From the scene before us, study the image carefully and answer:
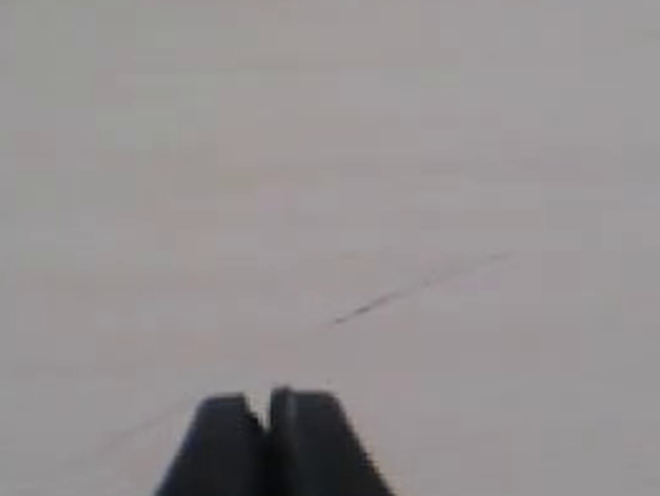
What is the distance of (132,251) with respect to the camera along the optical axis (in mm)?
412

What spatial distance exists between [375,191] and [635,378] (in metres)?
0.11

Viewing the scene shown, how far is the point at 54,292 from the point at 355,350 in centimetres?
10.0

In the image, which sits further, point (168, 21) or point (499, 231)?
point (168, 21)

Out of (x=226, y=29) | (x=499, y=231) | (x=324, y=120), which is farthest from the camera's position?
(x=226, y=29)

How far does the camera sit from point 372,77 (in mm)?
490

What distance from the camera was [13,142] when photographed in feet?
1.52

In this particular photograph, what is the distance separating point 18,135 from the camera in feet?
1.54

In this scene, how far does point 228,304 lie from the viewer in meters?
0.39

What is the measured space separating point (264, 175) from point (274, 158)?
0.01 m

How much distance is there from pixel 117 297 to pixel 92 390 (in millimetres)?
40

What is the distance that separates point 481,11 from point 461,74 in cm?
5.1

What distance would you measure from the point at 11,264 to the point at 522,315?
0.547ft

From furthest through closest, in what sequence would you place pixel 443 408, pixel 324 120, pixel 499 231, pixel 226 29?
pixel 226 29 > pixel 324 120 > pixel 499 231 > pixel 443 408

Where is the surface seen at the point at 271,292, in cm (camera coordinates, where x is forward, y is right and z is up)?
(39.5, -1.8, -1.4)

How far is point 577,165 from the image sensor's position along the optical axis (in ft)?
1.45

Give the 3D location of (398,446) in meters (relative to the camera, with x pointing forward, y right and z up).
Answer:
(0.347, 0.018, -0.054)

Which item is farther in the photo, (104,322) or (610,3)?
(610,3)

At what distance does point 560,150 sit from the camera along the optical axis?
450 millimetres

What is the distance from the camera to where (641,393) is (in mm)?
359

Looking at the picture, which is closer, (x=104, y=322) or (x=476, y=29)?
(x=104, y=322)

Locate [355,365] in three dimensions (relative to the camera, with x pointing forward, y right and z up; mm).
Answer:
(370, 7, -34)

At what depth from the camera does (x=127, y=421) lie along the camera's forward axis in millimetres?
356
